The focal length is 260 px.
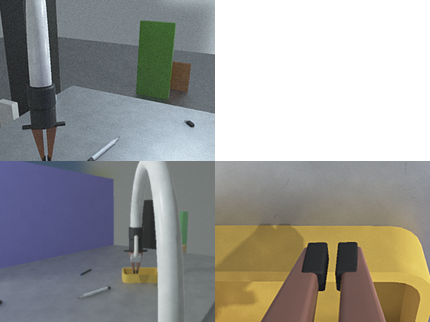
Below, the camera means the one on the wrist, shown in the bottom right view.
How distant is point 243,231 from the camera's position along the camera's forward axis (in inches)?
6.26

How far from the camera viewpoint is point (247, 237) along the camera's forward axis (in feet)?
0.51

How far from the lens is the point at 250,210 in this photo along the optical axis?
155mm

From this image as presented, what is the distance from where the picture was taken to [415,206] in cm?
14.0
